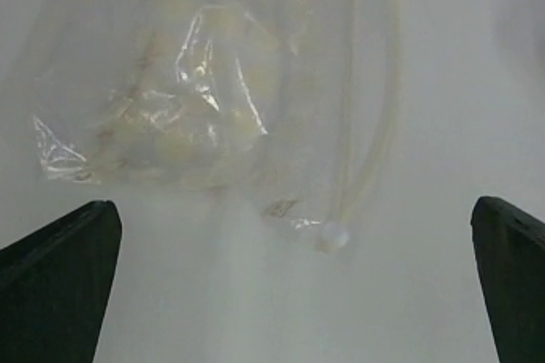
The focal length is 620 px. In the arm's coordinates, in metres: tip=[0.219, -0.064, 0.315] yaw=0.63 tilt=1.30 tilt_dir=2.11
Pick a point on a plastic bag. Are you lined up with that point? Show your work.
Plastic bag: at (235, 62)
Where the gripper would land if it went straight down: (152, 335)
Offset right in the picture ≈ 0.047 m
Offset up in the picture ≈ 0.218 m
Picture right, in the arm's axes = (cos(yaw), sin(yaw)) = (cos(0.63), sin(0.63)) = (0.808, 0.589)
Picture up, in the arm's axes = (-sin(yaw), cos(yaw)) = (-0.589, 0.808)
Move = offset right × picture right + offset up × picture up = 0.047 × (0.808, 0.589) + 0.218 × (-0.589, 0.808) = (-0.090, 0.204) m
Goal = tip + move = (0.219, -0.064) + (-0.090, 0.204) = (0.129, 0.140) m
Distance to move = √((-0.090)² + 0.204²) = 0.223 m
Lined up (within 0.02 m)? 0.223 ≥ 0.02, so no
